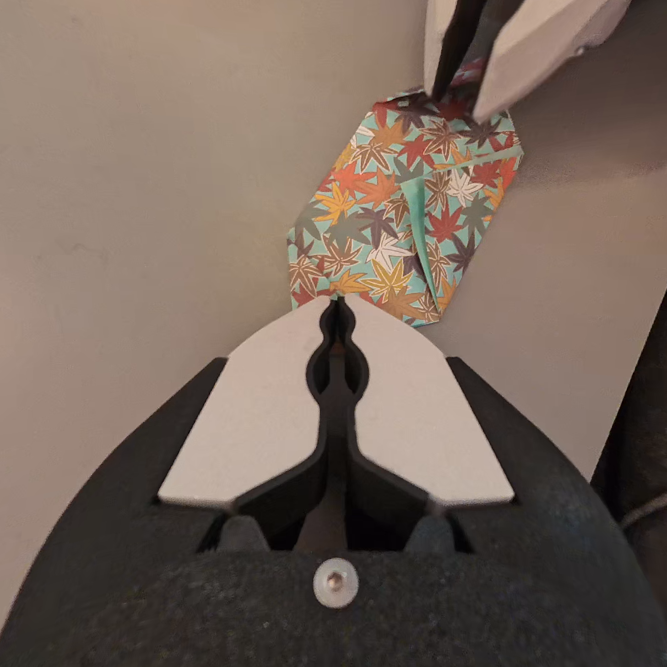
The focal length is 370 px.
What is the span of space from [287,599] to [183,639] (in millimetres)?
13

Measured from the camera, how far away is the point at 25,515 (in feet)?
0.463

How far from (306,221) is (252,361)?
80 mm

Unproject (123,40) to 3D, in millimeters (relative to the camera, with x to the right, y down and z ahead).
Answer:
(-98, -138, 173)

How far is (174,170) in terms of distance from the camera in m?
0.160

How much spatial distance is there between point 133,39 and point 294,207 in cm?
11.6

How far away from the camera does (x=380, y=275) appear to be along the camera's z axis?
0.483ft

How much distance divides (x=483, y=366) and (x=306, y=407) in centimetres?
8.6

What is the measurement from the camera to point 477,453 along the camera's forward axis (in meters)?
0.070

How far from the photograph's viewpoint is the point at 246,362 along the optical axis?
9.5cm

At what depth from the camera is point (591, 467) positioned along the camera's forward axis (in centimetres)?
13.1

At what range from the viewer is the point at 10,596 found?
137mm

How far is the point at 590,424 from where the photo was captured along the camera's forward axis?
0.438ft

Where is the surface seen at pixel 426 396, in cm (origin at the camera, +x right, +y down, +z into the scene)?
(2.1, 1.4, 8.3)

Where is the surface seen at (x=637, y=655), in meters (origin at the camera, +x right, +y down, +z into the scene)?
(0.038, 0.040, 0.046)

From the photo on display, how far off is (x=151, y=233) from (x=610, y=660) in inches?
6.94

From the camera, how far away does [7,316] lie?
0.506 feet

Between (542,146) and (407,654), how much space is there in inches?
6.99
